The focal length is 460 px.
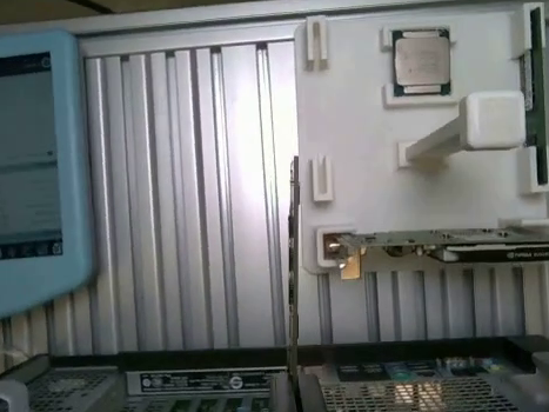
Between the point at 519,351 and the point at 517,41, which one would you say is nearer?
the point at 519,351

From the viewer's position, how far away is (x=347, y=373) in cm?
35.0

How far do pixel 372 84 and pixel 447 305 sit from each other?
0.194 m

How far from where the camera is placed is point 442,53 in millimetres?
370

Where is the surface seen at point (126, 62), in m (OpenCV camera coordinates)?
(-0.131, -0.126, 0.407)

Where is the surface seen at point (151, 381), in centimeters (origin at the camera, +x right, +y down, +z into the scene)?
(-10.1, 14.4, 37.3)

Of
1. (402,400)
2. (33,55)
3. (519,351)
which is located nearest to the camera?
(402,400)

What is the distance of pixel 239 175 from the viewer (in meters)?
0.395

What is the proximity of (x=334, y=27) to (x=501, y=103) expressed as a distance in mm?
189

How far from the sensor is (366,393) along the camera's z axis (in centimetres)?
30.9

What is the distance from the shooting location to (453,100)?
14.67 inches

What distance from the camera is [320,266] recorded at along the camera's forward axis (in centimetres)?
35.0

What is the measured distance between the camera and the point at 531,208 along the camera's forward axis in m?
0.377

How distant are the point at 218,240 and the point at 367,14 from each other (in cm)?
23.3

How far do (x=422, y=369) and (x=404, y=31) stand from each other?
0.264 meters

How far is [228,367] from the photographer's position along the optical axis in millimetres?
372

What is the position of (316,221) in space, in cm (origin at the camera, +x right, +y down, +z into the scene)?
(3.4, 1.3, 38.2)

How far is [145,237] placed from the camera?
394 millimetres

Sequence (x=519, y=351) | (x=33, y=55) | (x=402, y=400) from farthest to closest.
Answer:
(x=33, y=55) > (x=519, y=351) > (x=402, y=400)

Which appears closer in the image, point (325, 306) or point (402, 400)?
point (402, 400)

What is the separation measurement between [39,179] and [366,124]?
26.8 cm

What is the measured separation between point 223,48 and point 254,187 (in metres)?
0.122

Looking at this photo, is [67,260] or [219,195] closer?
[67,260]
